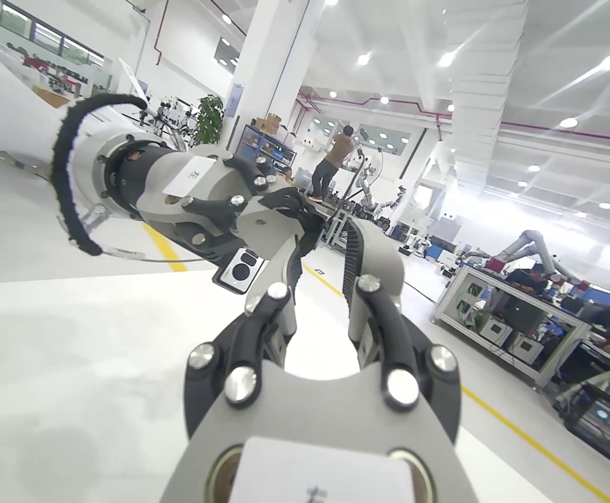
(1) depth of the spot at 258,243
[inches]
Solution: It's about 5.3in away.
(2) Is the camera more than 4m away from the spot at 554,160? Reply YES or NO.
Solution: YES
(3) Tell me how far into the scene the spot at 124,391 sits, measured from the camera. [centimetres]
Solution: Somewhere near 26.3cm.
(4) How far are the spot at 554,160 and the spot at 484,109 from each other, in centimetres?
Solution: Looks like 231.2cm.
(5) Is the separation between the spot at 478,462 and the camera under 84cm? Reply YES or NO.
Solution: YES
